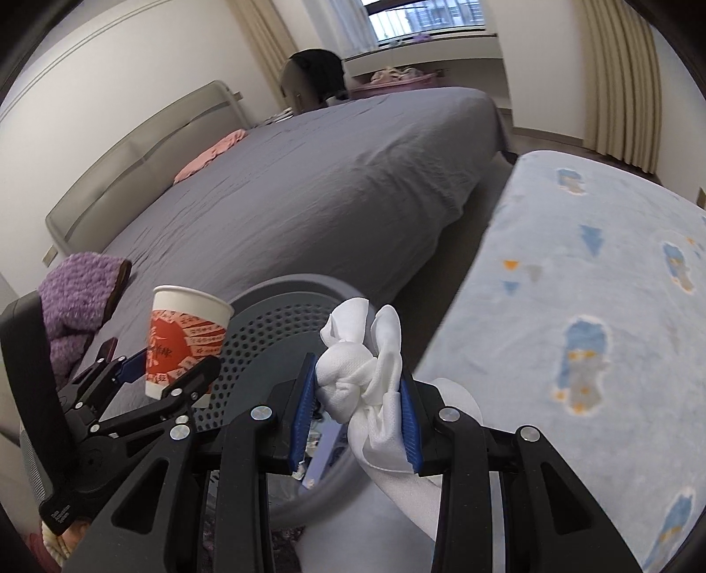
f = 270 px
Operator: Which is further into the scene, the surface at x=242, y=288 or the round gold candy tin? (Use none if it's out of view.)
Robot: none
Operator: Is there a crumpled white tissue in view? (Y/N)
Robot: Y
